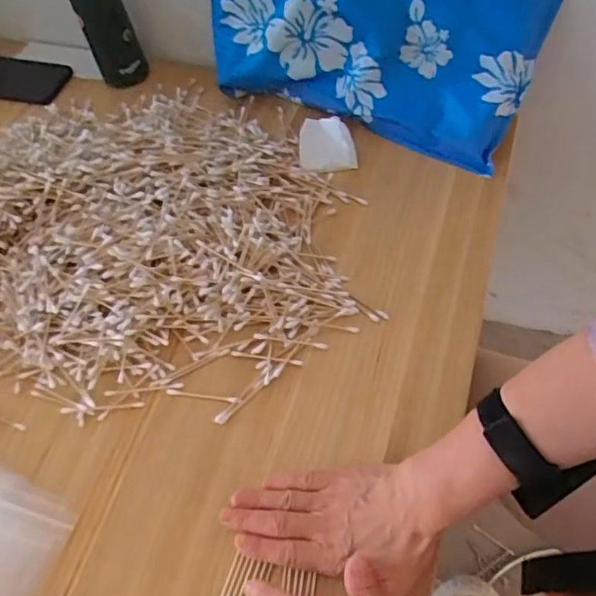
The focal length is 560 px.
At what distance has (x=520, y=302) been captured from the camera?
2.996 ft

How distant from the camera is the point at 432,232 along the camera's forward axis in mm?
572

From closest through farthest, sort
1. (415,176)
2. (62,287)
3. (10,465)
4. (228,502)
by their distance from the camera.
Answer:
(228,502) < (10,465) < (62,287) < (415,176)

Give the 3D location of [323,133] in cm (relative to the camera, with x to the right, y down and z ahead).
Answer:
(3.1, -18.8, 64.3)

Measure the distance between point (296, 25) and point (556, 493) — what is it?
51.3 cm

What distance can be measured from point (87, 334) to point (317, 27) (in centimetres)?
39.0

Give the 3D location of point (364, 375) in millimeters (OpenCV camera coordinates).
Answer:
(62, 70, 505)

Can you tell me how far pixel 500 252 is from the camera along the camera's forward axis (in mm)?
850

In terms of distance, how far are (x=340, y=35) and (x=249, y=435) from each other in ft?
1.37

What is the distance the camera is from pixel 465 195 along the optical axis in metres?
0.59

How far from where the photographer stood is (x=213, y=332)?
0.54m

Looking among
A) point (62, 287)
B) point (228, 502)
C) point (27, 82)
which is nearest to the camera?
point (228, 502)

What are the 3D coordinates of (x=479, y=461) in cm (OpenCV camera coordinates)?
(12.3, 10.9, 36.8)

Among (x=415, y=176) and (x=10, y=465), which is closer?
(x=10, y=465)

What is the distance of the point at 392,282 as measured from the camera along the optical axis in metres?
0.55

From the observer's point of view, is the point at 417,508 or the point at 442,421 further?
the point at 442,421

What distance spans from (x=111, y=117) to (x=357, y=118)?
31.5cm

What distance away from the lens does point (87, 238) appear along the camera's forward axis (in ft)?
1.88

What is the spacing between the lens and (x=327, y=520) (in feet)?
1.39

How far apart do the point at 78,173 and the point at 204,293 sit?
201 millimetres

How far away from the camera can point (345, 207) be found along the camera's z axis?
1.960ft

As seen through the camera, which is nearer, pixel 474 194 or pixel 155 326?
pixel 155 326

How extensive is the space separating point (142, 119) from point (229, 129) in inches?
3.88
